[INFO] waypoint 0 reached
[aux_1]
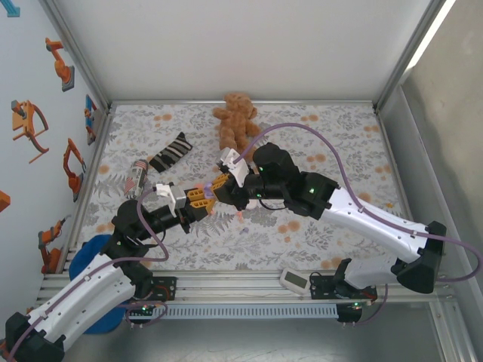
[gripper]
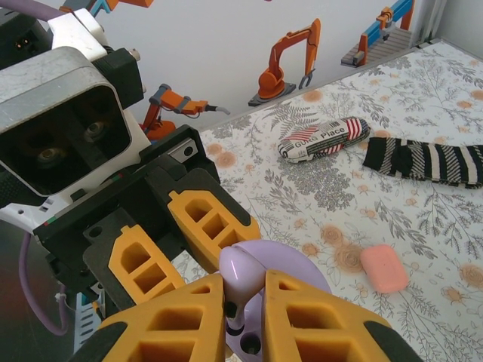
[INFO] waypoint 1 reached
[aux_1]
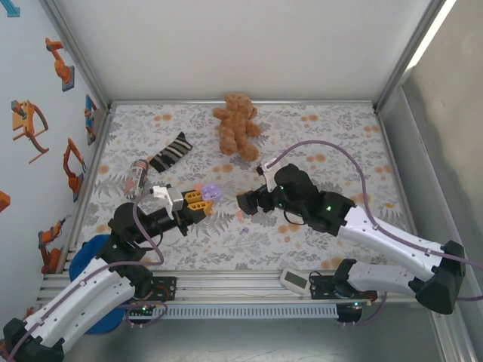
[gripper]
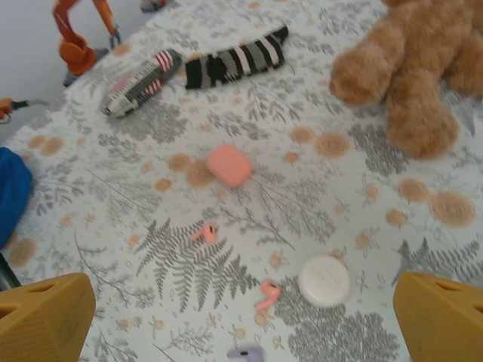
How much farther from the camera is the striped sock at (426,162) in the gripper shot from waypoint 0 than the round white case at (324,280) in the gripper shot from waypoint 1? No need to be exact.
0.17 metres.
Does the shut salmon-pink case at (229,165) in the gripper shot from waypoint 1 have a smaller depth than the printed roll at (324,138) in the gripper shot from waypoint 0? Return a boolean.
True
